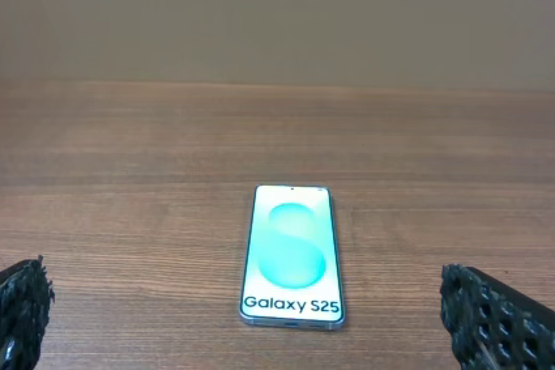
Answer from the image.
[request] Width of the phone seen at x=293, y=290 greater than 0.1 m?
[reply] no
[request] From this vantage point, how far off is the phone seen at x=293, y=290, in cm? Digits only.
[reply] 29.5
